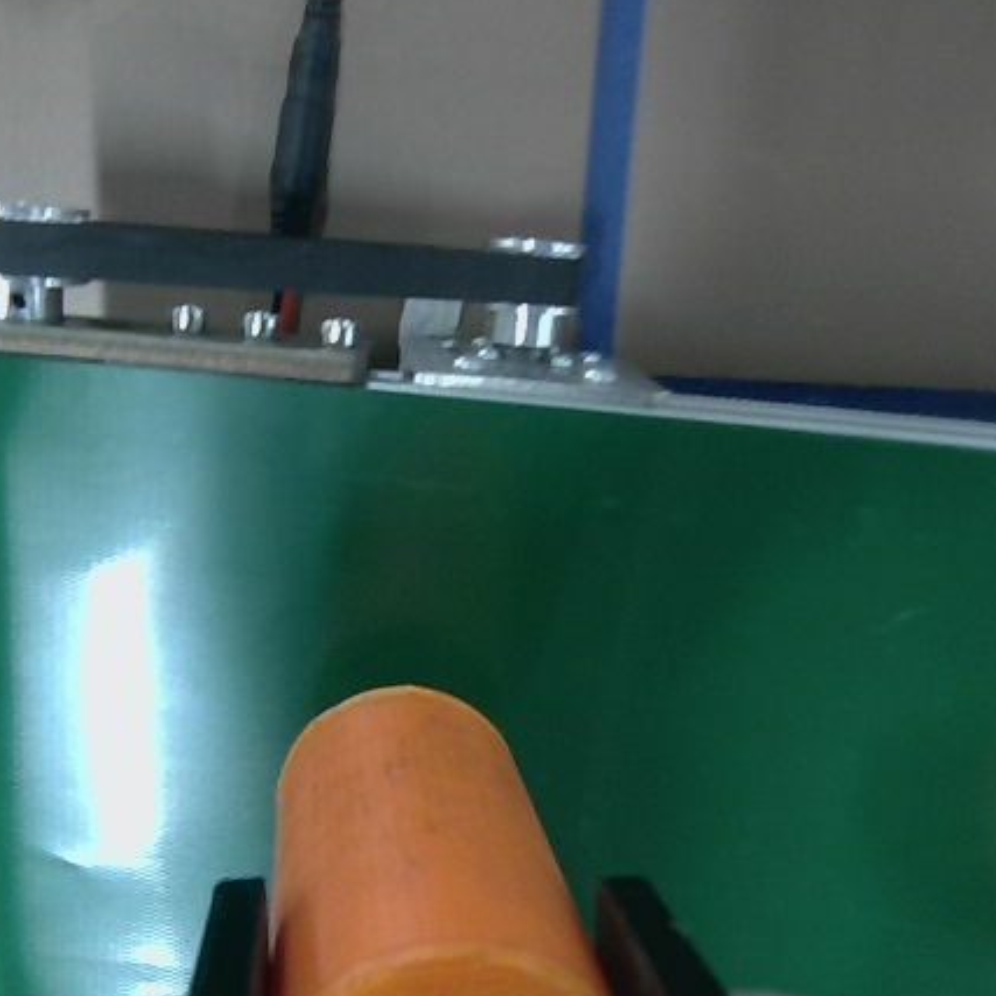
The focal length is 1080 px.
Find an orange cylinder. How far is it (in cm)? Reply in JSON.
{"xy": [437, 971], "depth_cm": 12.9}
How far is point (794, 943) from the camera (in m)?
0.205
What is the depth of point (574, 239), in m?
0.242
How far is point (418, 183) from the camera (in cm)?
24.2
